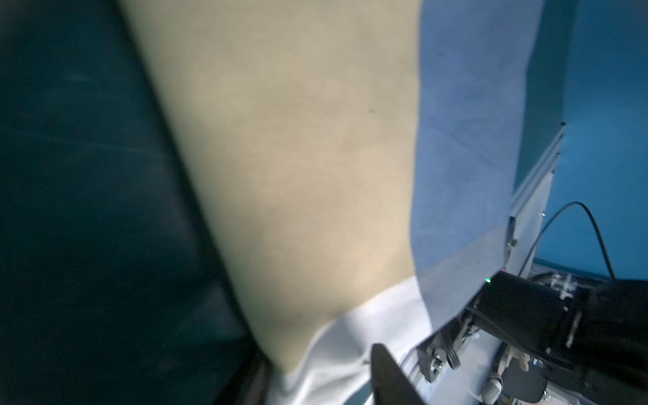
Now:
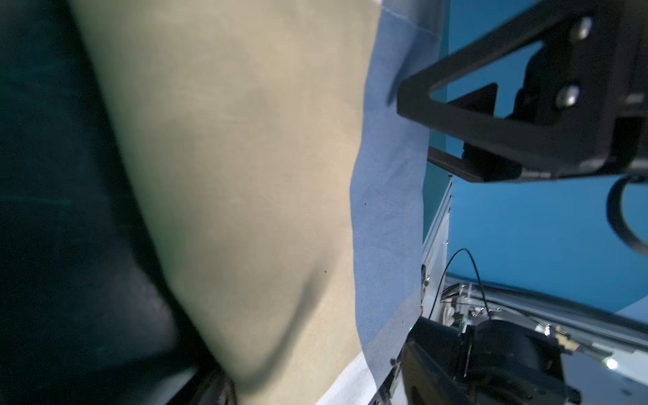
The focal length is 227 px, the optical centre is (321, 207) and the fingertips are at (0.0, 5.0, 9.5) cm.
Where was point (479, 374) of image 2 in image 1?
[595, 347]
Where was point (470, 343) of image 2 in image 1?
[580, 312]
